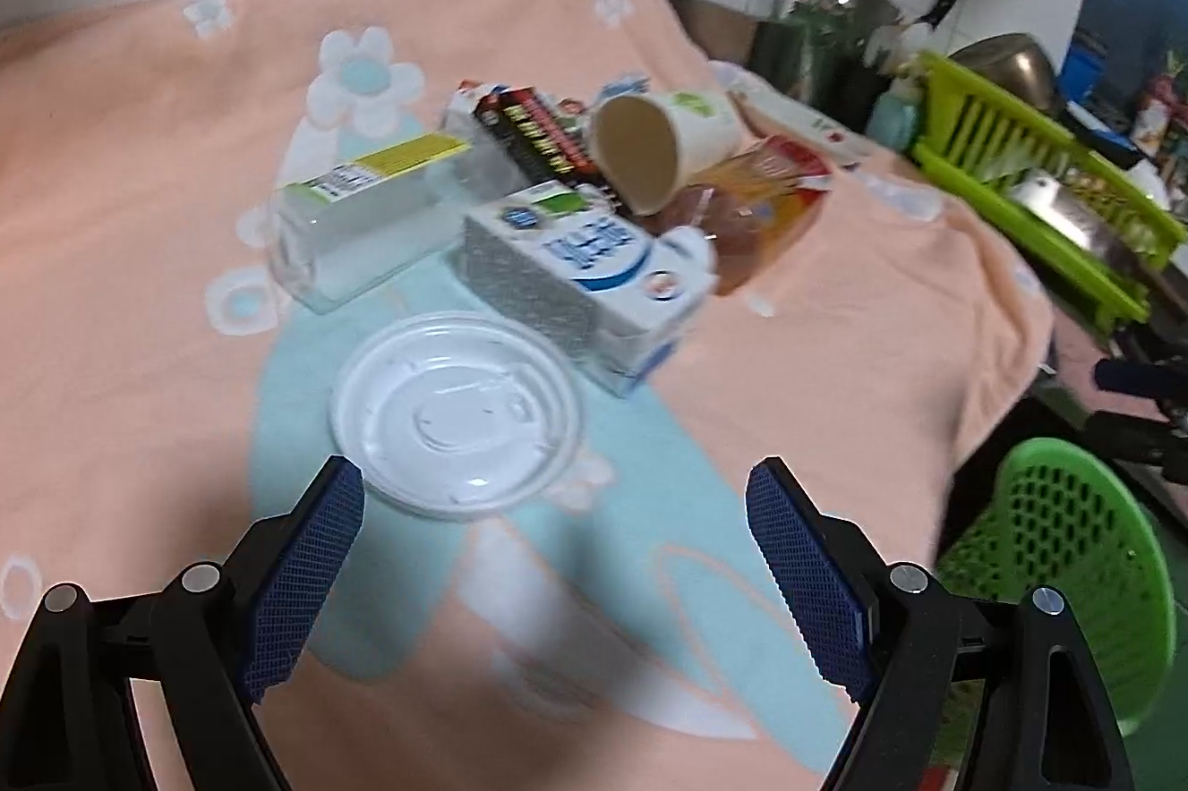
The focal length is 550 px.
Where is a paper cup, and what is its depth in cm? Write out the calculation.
Pixel: (663, 141)
Endpoints: (637, 92), (698, 181)
Apparent span = √((698 - 637)² + (181 - 92)²) = 108 px
Real span ≈ 5.9 cm
Depth = focal length × real span / apparent span = 550 × 5.9 / 108 = 30.0 cm
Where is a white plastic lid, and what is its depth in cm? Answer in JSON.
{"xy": [457, 414], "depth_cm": 21.7}
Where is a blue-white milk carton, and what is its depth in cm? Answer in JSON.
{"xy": [596, 284], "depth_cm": 22.8}
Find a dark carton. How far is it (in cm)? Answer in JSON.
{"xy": [542, 132], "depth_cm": 31.0}
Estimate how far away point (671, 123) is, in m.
0.276
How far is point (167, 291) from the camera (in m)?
0.237
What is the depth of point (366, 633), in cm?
14.3
